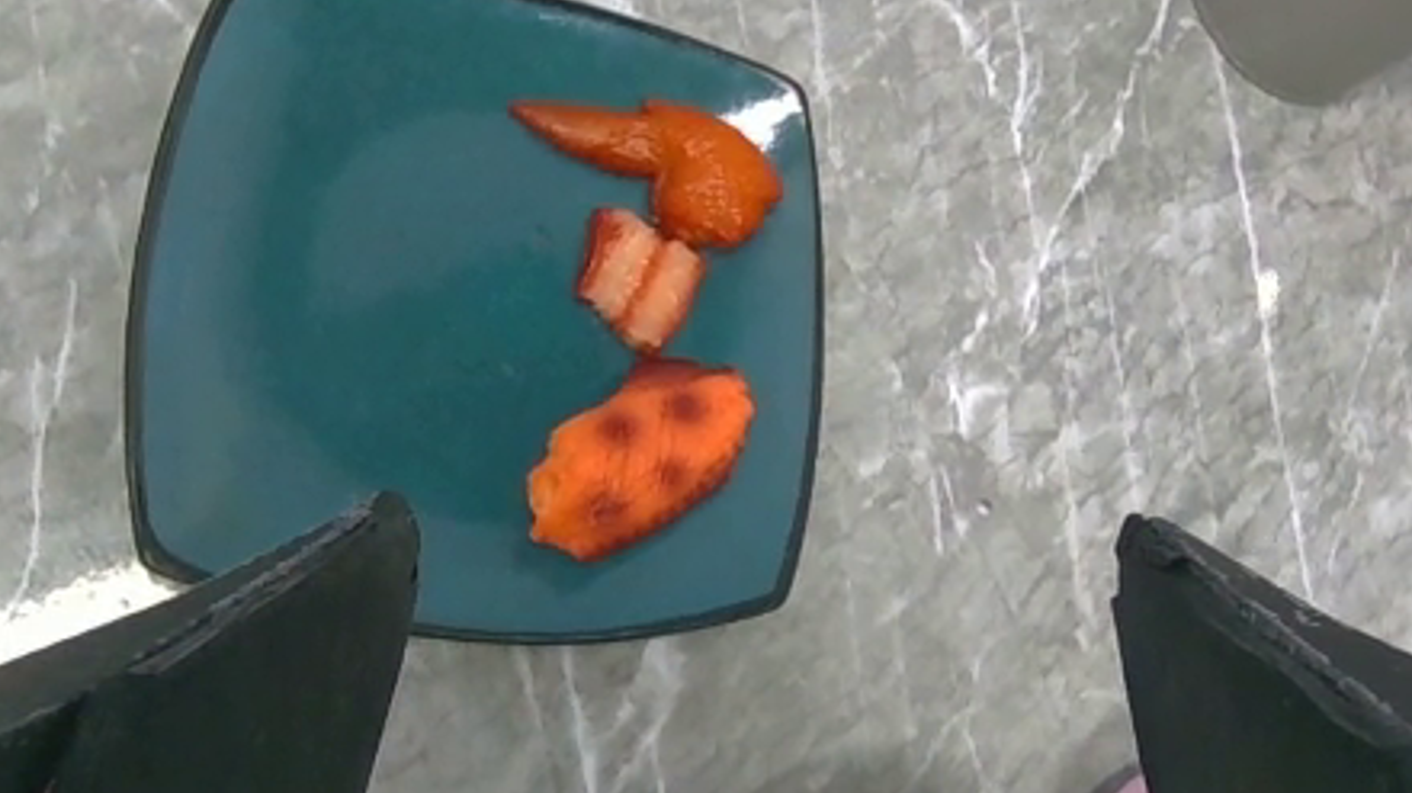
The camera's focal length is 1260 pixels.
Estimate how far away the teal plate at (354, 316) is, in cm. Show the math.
Actual size ~ 18.7 cm
Edge pixels: (139, 256), (821, 365)
Size in the image = sqrt((821 - 139)**2 + (365 - 256)**2) = 691 px
Depth = focal length * actual size / size in the image = 1260 * 18.7 / 691 = 34.1 cm
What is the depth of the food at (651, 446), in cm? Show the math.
Actual size ~ 7.4 cm
Edge pixels: (537, 537), (739, 378)
Size in the image = sqrt((739 - 537)**2 + (537 - 378)**2) = 257 px
Depth = focal length * actual size / size in the image = 1260 * 7.4 / 257 = 36.3 cm
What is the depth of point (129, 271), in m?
0.327
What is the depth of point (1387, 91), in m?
0.555
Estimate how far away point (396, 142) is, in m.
0.351
